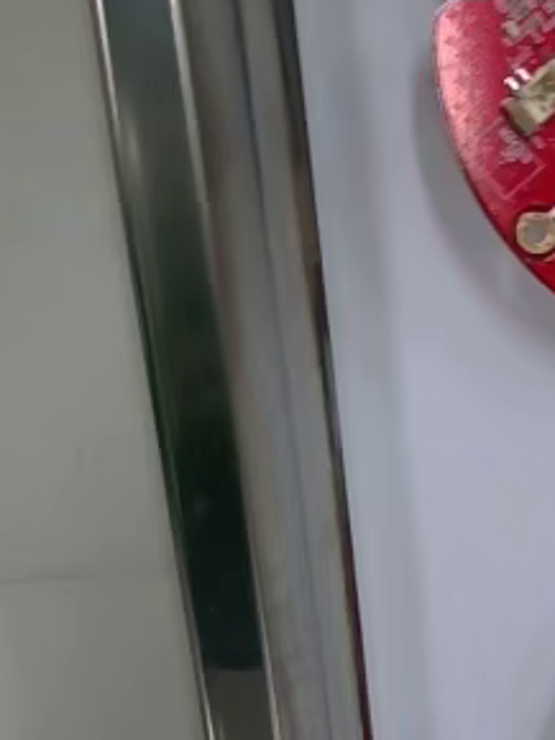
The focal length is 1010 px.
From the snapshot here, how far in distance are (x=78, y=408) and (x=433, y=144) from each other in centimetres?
7.5

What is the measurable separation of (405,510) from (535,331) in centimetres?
3.7

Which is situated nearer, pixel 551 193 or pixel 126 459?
pixel 551 193

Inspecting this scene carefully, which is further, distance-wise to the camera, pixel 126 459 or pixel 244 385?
pixel 126 459

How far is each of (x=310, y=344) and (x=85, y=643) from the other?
0.234 feet

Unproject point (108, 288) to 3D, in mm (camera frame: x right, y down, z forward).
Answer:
(-28, -14, 174)

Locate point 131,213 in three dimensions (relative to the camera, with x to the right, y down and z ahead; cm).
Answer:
(-1.9, -2.1, 13.9)

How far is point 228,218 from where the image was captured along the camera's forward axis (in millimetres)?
143

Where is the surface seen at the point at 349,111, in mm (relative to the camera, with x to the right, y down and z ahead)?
(11, -40, 160)

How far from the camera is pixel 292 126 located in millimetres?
160

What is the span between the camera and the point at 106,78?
13.6 cm

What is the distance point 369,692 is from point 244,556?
0.158 feet

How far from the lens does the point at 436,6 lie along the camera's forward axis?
0.156 meters

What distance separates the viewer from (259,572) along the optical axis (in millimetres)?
146

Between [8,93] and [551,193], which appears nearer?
[551,193]

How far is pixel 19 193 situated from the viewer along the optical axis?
17.4 cm

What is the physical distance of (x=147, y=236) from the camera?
13.9cm

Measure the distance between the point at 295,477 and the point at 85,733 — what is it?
0.236 feet

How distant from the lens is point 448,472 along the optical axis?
167 mm

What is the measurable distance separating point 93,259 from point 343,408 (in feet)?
0.161

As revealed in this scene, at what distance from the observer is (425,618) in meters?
0.172
